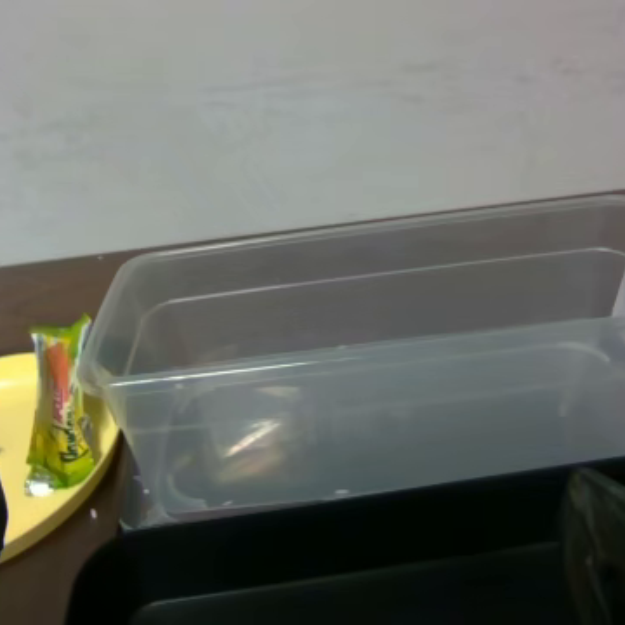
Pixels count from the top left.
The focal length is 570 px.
- Hey, if I want the gripper to keep clear of the black tray near [419, 556], should it head down or up in the picture?
- Up
- Given that the black tray near [419, 556] won't move, must the wrapper near [58, 414] go left or right to reach it?
- Right
- Hey, in this wrist-cam shot, is the wrapper near [58, 414] down or up from the black tray near [419, 556]?
- Up
- With a forward move of 30 cm, do the fingertips end up beyond where they'd be level with the black tray near [419, 556]?
- Yep
